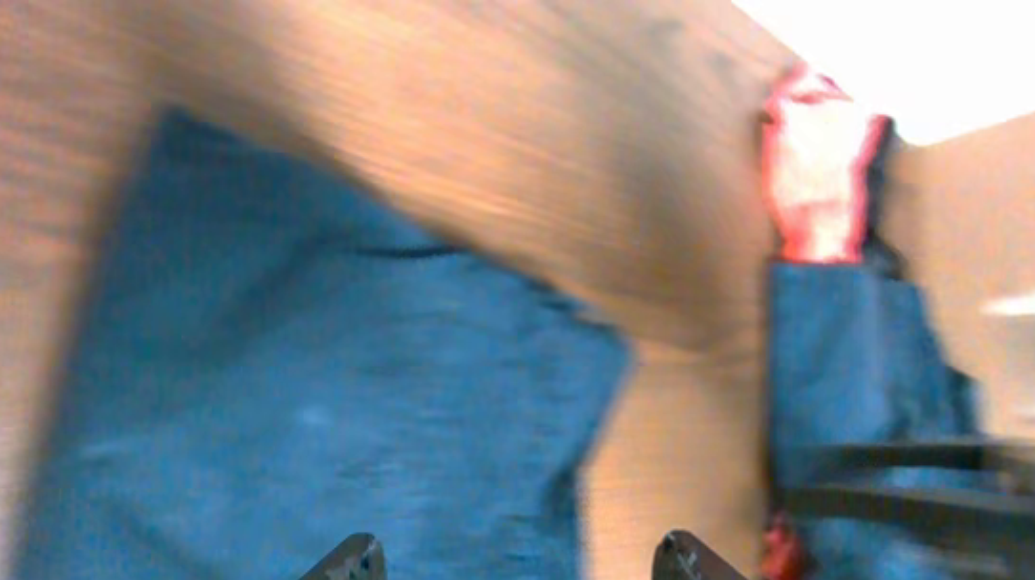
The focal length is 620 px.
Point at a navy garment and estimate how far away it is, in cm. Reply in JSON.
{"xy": [337, 384], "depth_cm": 29.1}
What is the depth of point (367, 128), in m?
0.314
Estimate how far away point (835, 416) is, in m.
0.521
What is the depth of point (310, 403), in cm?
28.2
